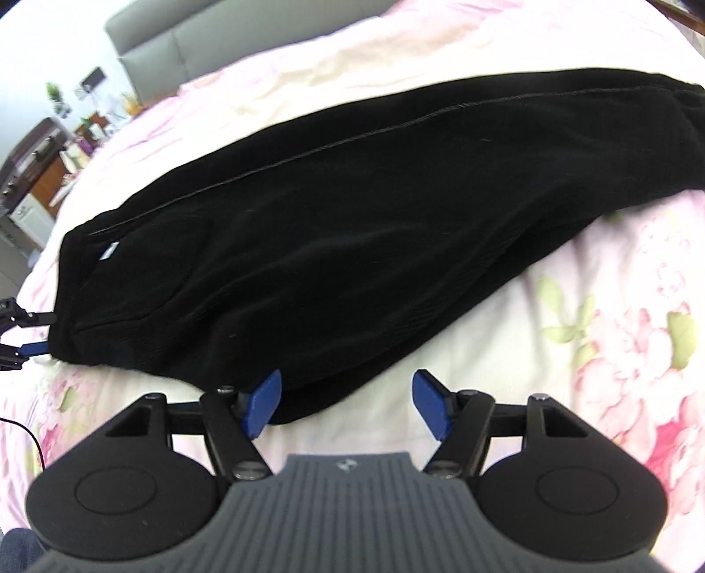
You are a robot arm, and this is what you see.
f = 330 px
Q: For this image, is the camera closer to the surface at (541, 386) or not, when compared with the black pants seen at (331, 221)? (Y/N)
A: Y
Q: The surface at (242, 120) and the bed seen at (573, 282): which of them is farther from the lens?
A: the surface at (242, 120)
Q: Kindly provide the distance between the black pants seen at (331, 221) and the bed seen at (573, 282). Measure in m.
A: 0.172 m
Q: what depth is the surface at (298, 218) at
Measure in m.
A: 0.214 m
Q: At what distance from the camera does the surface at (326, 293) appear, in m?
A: 0.185 m
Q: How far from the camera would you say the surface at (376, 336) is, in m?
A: 0.172 m
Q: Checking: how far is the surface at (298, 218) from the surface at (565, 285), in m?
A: 0.189 m
